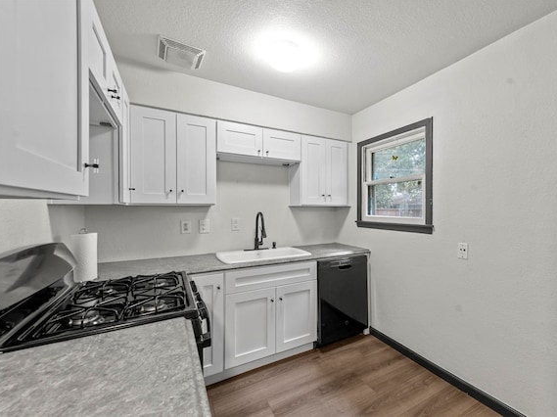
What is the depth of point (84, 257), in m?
1.629
